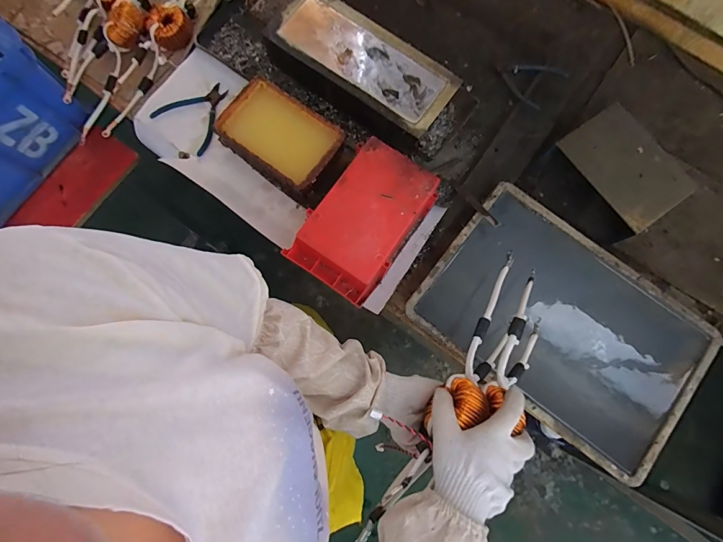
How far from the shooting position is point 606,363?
0.581 meters

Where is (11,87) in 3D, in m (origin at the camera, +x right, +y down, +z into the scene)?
(-0.586, -0.308, 0.614)

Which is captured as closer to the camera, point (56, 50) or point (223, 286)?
point (223, 286)

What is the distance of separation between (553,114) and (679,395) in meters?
0.548

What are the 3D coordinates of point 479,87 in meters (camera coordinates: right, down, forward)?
(0.234, -0.364, 0.725)

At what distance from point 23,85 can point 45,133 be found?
10.0 cm

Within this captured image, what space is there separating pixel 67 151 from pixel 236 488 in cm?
82.7

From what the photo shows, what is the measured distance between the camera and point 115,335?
0.630 feet

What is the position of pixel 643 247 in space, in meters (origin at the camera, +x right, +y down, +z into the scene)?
(0.529, -0.044, 0.687)

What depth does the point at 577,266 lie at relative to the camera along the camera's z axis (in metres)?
0.634

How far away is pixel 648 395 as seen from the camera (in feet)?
1.861

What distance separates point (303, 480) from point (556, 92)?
83.0 centimetres

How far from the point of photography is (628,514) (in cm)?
128.8

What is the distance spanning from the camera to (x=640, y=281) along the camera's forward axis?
0.601 m

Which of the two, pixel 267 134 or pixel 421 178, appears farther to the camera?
pixel 267 134

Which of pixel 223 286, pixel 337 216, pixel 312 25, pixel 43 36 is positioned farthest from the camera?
pixel 43 36

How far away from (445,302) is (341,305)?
2.735 ft

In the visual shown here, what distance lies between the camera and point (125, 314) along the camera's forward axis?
0.202 m

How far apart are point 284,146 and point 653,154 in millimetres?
645

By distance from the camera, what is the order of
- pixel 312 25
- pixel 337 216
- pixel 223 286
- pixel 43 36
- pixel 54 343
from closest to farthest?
pixel 54 343 → pixel 223 286 → pixel 337 216 → pixel 312 25 → pixel 43 36

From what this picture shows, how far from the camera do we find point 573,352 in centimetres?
58.8

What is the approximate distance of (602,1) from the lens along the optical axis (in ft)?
2.542

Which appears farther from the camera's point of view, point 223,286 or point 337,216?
point 337,216
